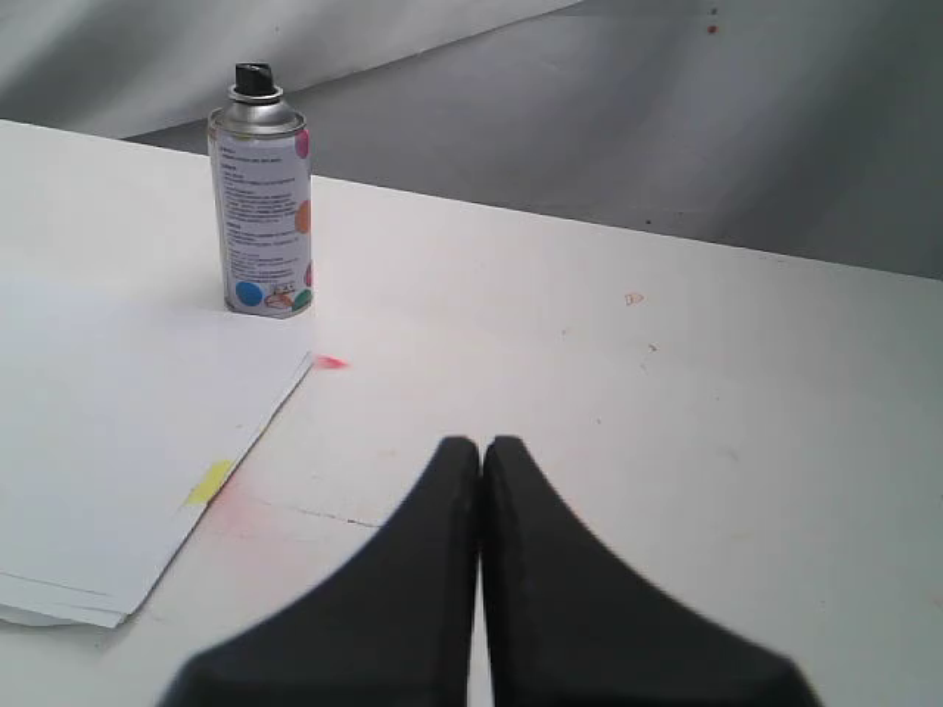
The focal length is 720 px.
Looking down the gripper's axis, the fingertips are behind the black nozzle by 36 cm.
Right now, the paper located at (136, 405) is 35 cm from the gripper tips.
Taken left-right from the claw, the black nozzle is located 12 cm to the left.
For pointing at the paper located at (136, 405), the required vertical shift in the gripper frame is down.
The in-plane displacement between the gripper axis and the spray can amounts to 12 cm to the left and 2 cm up.
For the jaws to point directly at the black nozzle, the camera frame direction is up.
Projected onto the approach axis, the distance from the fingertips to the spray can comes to 34 cm.
